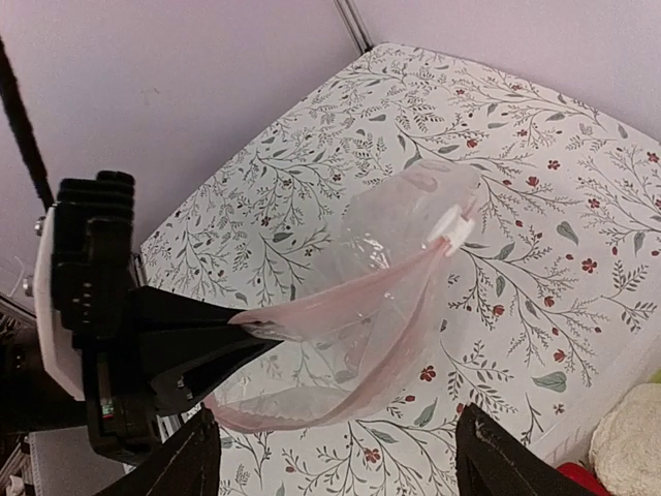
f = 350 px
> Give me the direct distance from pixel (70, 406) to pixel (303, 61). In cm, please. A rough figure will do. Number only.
76
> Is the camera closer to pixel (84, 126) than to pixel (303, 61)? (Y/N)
Y.
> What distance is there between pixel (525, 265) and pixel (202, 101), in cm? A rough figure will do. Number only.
64
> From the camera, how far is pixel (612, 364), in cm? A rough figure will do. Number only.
24
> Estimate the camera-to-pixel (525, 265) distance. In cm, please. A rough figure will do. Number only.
33
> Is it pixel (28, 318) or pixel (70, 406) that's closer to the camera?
pixel (70, 406)
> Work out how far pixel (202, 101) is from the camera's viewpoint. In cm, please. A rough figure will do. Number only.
64
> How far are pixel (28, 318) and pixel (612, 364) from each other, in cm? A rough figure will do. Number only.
104
